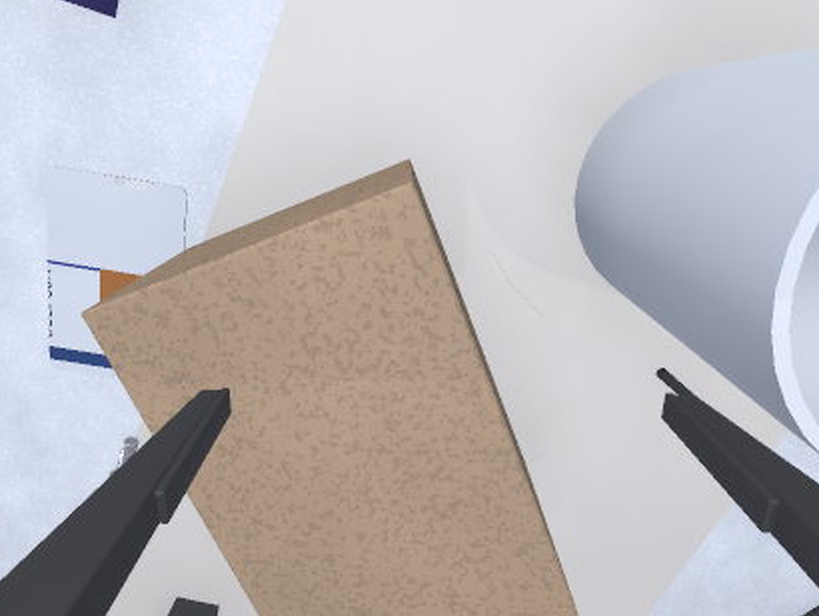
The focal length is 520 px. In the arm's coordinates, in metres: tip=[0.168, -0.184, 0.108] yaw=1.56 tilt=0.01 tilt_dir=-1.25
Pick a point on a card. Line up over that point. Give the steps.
Card: pixel (102, 251)
Spot straight below the gripper: (437, 350)
Error right in the picture ≈ -0.128 m
Error up in the picture ≈ 0.007 m
Picture right, in the arm's axes = (cos(yaw), sin(yaw)) = (cos(1.56), sin(1.56)) = (0.011, 1.000)
Picture up, in the arm's axes = (-sin(yaw), cos(yaw)) = (-1.000, 0.011)
Move = error right × picture right + error up × picture up = -0.128 × (0.011, 1.000) + 0.007 × (-1.000, 0.011) = (-0.008, -0.128) m
Target = tip + move = (0.168, -0.184) + (-0.008, -0.128) = (0.160, -0.312) m
Distance to move = √((-0.008)² + (-0.128)²) = 0.128 m
Already lined up (within 0.02 m)? 0.128 ≥ 0.02, so no
